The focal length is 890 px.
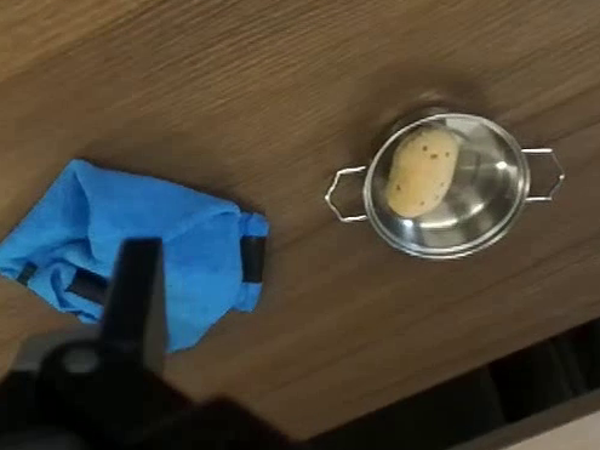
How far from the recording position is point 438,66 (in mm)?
525

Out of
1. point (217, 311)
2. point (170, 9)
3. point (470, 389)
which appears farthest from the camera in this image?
point (470, 389)

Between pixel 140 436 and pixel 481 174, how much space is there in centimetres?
46.4

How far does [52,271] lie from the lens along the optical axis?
1.867 ft

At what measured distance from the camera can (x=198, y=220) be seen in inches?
20.84

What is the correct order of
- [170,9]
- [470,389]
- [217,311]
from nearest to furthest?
[170,9] → [217,311] → [470,389]

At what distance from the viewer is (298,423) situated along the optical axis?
25.99 inches

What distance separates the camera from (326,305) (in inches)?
24.03

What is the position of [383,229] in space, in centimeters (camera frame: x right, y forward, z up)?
(5.1, 55.3, -0.3)

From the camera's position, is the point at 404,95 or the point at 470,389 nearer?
the point at 404,95

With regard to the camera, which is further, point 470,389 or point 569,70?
point 470,389

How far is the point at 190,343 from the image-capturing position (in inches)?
23.74

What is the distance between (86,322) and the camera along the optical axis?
606 millimetres

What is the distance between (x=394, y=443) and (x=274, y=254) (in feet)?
0.640

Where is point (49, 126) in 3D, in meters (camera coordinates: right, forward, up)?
(-0.155, 0.541, 0.061)

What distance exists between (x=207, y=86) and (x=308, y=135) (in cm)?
6.9

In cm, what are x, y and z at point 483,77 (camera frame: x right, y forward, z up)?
(10.8, 52.9, 8.8)

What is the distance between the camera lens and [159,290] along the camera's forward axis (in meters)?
0.139

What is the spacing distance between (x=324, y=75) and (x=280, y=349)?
0.670 feet

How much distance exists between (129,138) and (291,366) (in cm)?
20.3

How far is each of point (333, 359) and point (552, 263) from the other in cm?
16.2

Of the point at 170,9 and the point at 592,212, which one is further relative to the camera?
the point at 592,212

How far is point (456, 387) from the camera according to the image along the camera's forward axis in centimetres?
66.4
